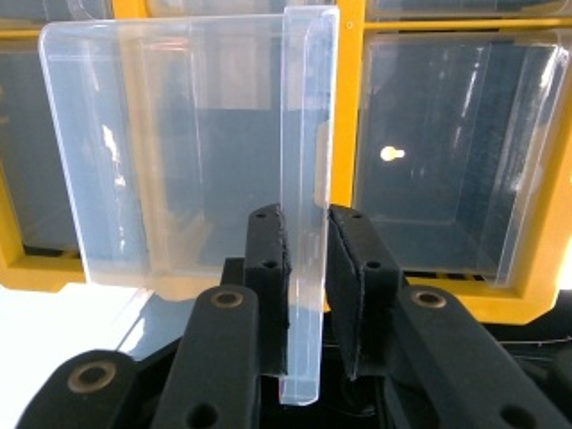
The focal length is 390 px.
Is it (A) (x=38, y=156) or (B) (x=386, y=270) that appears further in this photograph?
(A) (x=38, y=156)

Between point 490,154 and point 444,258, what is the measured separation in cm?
5.7

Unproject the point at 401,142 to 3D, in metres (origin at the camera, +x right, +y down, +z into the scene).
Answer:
(0.055, -0.035, 0.188)

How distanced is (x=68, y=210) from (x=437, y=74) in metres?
0.203

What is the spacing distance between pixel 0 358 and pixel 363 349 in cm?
26.3

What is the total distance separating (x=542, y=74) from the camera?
0.167 m

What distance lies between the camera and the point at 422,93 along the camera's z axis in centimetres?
17.8

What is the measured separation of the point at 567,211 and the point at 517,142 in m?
0.037

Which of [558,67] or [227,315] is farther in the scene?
[558,67]

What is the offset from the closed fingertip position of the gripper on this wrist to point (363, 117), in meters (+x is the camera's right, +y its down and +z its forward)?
(0.031, -0.052, 0.070)

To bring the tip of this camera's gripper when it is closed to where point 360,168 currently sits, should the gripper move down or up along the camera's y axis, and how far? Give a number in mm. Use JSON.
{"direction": "up", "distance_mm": 29}

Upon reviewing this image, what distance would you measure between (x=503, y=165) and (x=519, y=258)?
45 millimetres

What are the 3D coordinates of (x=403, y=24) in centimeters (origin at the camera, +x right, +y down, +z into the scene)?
(4.8, -7.9, 16.1)

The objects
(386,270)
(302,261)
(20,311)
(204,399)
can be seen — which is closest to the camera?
(204,399)

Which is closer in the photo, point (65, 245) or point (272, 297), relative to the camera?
point (272, 297)

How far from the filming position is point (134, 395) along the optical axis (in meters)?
0.056

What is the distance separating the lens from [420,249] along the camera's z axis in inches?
8.18

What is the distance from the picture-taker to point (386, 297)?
0.077 m

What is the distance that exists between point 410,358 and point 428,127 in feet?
0.477

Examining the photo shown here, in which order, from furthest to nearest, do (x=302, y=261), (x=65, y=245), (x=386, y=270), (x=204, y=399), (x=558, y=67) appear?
(x=65, y=245)
(x=558, y=67)
(x=302, y=261)
(x=386, y=270)
(x=204, y=399)

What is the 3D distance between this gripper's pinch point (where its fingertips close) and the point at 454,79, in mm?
115

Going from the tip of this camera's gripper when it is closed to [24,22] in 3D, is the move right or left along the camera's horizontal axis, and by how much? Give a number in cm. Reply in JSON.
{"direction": "left", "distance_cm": 12.7}

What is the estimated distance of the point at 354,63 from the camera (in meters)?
0.164

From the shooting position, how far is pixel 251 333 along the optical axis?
6.2 centimetres

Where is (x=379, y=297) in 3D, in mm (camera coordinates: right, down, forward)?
(18, 16, 77)

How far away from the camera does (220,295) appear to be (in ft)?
0.234

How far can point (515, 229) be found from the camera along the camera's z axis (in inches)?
7.33
